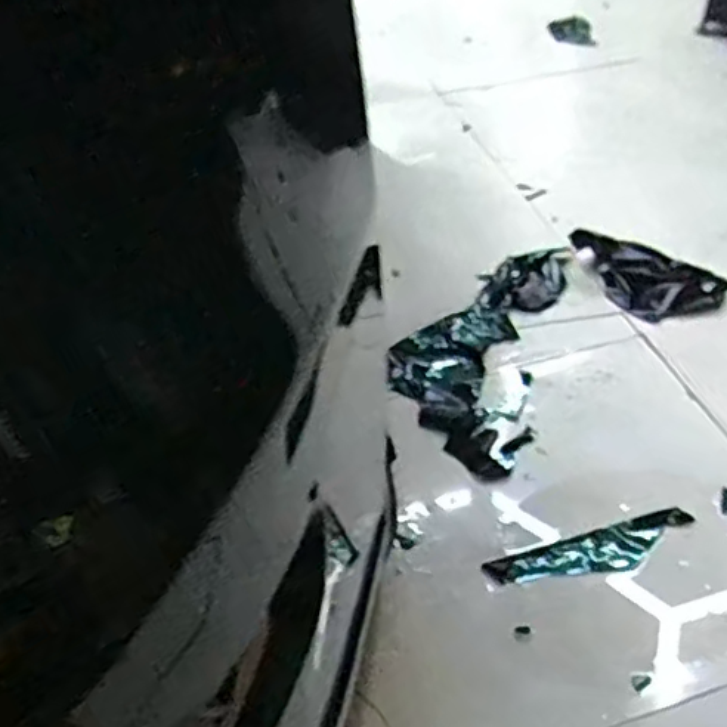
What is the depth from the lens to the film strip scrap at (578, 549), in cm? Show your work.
Edge pixels: (492, 581), (695, 519)
Physical size across the view: about 26.7 cm
Size in the image = sqrt((695 - 492)^2 + (581 - 519)^2) = 212 px
Focal length: about 840 px
Distance = focal length * physical size / size in the image = 840 * 26.7 / 212 = 105.8 cm
